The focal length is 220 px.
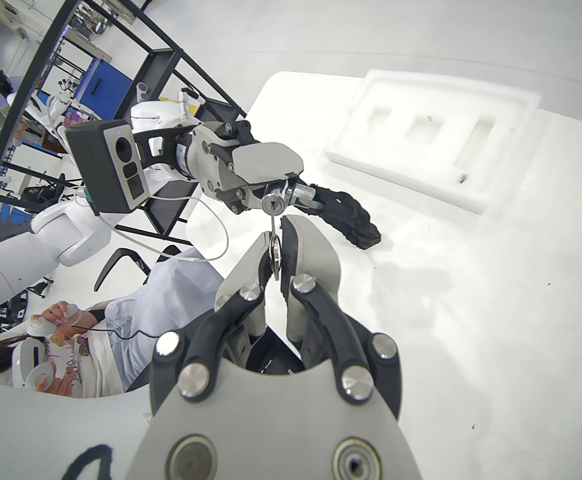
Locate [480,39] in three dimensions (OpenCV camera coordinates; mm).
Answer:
(946, -927, 918)

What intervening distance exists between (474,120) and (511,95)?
66 millimetres

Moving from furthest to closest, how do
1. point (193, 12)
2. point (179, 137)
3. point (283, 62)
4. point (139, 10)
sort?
point (193, 12), point (283, 62), point (139, 10), point (179, 137)

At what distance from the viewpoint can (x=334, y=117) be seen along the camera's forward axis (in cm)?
51.6

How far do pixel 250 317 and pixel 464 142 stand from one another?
1.487ft

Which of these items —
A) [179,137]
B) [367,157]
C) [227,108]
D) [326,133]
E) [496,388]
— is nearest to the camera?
[179,137]

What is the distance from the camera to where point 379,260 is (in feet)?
1.317

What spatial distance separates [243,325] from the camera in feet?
0.269

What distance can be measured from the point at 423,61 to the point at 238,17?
81.53 inches

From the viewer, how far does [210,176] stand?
0.223 meters

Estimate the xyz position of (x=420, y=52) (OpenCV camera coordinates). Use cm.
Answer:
(71.2, -94.1, 106.1)

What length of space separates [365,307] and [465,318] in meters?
0.153

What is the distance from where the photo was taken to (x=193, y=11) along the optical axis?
9.191 feet

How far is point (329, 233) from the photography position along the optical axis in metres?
0.464

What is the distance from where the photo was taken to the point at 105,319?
2.478 ft

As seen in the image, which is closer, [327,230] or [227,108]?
[327,230]

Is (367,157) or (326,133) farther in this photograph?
(326,133)

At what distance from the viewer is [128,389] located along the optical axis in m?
0.639

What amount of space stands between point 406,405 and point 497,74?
1340 millimetres

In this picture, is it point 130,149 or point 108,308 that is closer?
point 130,149

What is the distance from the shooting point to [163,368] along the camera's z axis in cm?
6.4

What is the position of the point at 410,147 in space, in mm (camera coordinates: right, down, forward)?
(233, -156, 392)

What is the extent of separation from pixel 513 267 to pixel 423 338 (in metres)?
0.175
